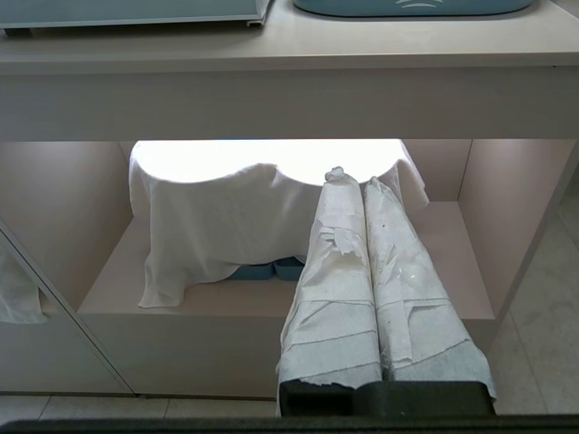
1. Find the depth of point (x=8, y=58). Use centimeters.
Its depth is about 47.1 centimeters.
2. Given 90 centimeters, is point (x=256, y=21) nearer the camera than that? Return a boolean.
true
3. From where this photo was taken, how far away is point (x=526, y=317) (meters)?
Somewhere near 1.132 meters.
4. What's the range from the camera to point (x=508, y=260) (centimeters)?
Depth: 64.8 centimeters.
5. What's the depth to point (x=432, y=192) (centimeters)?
The depth is 96.6 centimeters.
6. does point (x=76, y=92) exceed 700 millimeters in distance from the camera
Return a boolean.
false
